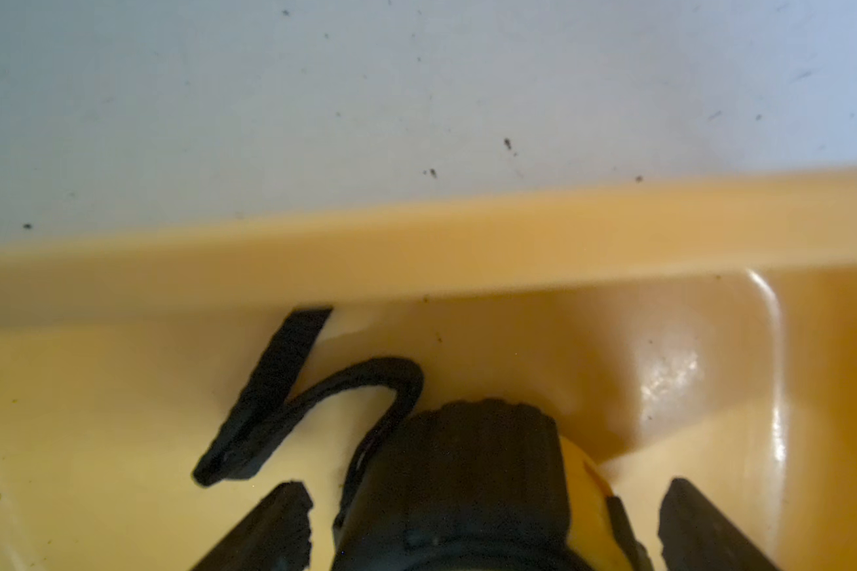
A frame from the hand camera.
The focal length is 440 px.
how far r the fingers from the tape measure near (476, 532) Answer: approx 26 millimeters
